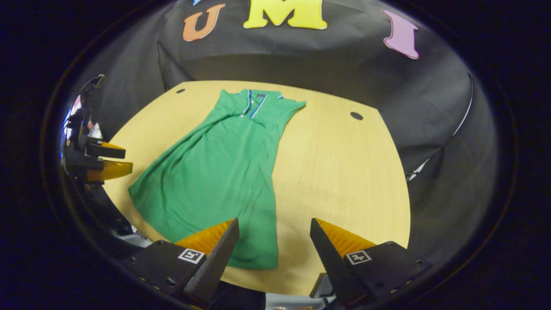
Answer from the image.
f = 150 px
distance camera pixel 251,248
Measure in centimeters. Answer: 18.3 cm
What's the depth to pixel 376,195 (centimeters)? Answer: 25.7 cm
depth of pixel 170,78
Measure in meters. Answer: 0.673 m
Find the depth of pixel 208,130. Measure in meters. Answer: 0.365 m
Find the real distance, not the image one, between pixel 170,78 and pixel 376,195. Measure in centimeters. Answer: 125.1 cm
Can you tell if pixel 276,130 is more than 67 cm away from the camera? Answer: Nope
